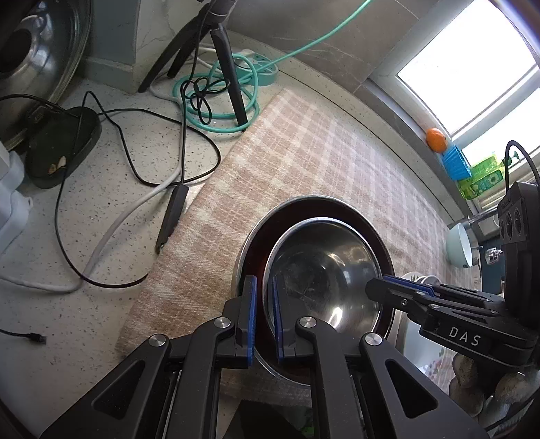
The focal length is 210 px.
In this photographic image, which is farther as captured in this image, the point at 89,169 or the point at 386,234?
the point at 386,234

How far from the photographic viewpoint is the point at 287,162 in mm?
259

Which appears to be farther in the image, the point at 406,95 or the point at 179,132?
the point at 406,95

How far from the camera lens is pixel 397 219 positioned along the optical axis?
320mm

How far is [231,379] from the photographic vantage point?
150 mm

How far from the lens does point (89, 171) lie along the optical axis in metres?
0.183

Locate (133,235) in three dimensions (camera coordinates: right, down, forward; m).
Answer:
(-0.141, 0.015, 0.186)

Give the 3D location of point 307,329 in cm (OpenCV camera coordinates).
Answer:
(1.5, 4.2, 7.3)

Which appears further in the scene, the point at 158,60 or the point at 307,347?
the point at 158,60

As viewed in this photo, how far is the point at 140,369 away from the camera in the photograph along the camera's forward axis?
49 mm

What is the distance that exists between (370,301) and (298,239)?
0.284 feet

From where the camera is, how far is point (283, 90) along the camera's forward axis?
12.60 inches

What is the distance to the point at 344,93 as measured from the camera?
42.5 cm

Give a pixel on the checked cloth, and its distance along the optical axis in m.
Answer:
(302,151), 0.280 m

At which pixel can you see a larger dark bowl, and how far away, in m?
[365, 231], 0.173 m

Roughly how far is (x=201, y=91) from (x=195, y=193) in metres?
0.130

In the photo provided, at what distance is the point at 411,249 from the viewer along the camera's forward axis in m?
0.309

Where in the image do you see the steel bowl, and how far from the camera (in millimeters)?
(323, 269), 174 millimeters

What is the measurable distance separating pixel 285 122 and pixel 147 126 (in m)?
0.198

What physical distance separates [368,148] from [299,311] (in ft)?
1.261
